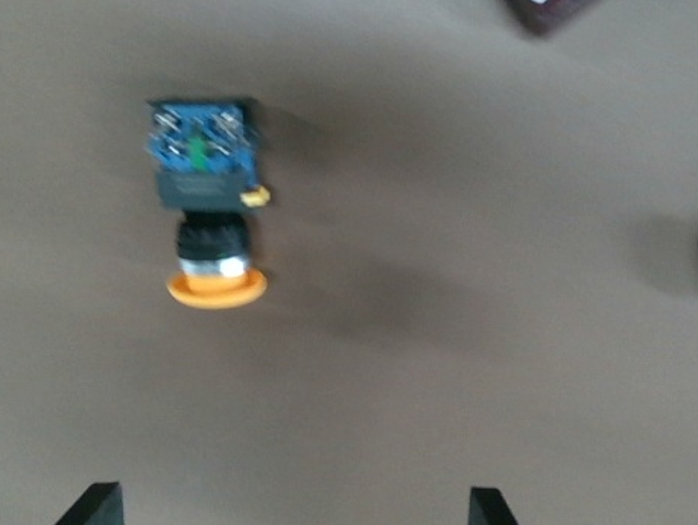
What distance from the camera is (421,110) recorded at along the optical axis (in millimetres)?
230

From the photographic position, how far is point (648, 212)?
24.1 centimetres

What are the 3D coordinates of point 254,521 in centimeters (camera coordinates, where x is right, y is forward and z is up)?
(-5.2, 31.6, -14.2)

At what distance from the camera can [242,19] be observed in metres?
0.22

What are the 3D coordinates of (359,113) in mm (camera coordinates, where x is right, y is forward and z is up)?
(4, 232, 58)

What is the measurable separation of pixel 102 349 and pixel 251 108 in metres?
0.14

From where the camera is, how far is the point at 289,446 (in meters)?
0.29

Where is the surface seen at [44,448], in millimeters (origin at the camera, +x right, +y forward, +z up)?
(-161, 303, -98)

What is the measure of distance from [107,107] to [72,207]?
0.05 meters

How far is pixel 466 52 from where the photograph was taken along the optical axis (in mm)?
221

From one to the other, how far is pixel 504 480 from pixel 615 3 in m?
0.22

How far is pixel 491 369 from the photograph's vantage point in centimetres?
27.3

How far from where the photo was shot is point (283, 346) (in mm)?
273

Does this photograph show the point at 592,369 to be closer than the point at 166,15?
No

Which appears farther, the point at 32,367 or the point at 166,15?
the point at 32,367

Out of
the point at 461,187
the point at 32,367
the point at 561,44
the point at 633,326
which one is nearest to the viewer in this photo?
the point at 561,44

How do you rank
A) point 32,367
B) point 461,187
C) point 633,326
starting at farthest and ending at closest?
point 32,367, point 633,326, point 461,187

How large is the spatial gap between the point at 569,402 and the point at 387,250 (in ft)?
0.38

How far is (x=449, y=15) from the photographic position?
0.712ft

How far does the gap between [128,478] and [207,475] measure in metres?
0.04

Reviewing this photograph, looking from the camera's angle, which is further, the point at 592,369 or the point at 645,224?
the point at 592,369

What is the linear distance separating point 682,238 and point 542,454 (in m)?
0.12

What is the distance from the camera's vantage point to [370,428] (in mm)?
289
